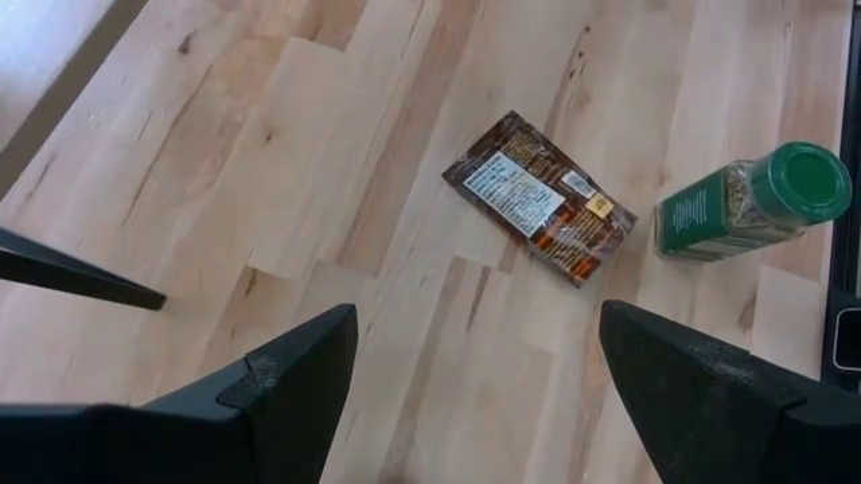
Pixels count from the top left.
1. Find: distance between gripper tips and the brown packet. Report lengths in centimeters.
21.8 centimetres
